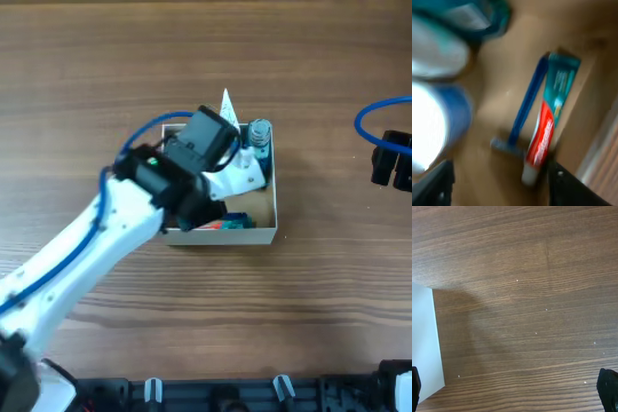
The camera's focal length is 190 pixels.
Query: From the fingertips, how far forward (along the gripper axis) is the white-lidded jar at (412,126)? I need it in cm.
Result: 6.5
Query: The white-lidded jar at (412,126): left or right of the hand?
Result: left
